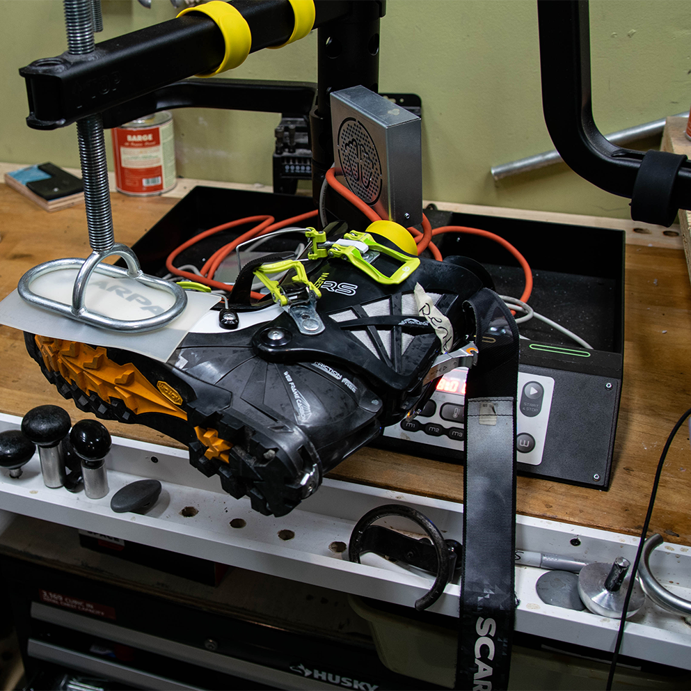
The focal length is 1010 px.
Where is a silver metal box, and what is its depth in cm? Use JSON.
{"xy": [379, 152], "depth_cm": 83.1}
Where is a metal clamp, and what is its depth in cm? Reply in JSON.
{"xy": [84, 282], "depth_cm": 66.1}
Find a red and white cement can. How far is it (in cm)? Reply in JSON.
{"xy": [145, 156], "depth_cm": 121.6}
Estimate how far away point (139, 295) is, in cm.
69.8
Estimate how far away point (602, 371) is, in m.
0.805
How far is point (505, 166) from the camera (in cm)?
115.7
